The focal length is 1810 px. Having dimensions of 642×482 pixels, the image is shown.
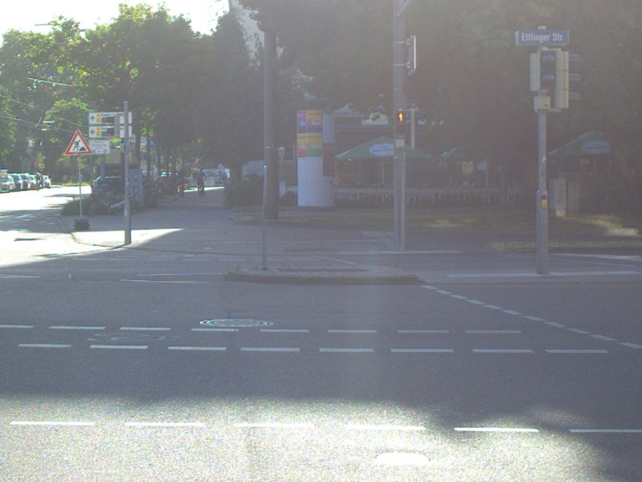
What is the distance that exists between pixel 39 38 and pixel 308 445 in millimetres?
69326

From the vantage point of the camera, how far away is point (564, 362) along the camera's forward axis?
15760mm

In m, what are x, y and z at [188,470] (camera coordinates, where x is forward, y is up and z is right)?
(9.78, -1.23, -0.71)

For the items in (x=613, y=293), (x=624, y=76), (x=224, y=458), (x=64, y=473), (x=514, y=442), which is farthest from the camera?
(x=624, y=76)

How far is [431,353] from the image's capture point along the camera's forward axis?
16411 mm

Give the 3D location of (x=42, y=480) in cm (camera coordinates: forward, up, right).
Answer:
(937, -123, -145)

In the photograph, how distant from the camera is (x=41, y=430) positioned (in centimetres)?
1114

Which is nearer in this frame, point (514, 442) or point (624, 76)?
point (514, 442)

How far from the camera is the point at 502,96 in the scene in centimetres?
4774

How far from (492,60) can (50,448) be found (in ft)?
113

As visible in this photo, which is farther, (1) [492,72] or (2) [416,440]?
(1) [492,72]

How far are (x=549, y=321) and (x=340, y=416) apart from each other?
304 inches

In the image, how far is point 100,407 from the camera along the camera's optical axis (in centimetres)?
1244

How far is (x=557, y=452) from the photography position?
35.8ft

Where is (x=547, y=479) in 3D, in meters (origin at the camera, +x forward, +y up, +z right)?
(9.78, -1.27, 1.21)

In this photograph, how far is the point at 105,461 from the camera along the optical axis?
33.0 feet

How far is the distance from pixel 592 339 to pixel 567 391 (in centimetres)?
405

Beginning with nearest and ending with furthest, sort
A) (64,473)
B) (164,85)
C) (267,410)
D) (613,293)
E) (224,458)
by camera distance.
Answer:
(64,473) < (224,458) < (267,410) < (613,293) < (164,85)

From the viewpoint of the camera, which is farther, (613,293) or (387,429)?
(613,293)

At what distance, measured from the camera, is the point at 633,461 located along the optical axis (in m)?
10.6

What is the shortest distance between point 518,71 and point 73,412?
32669 mm

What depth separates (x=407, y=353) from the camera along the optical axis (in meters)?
16.4

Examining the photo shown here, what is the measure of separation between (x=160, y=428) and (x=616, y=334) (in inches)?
315
